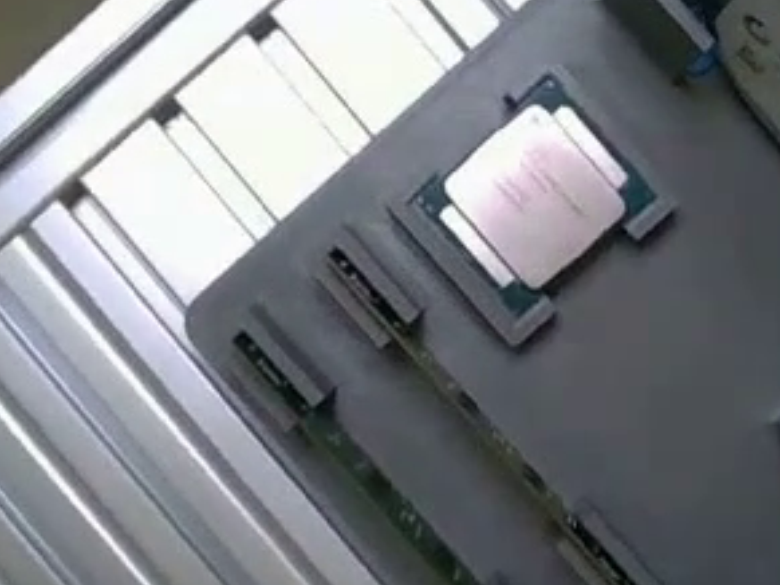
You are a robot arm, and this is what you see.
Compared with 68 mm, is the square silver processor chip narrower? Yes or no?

yes

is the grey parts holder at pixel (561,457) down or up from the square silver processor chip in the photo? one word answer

down

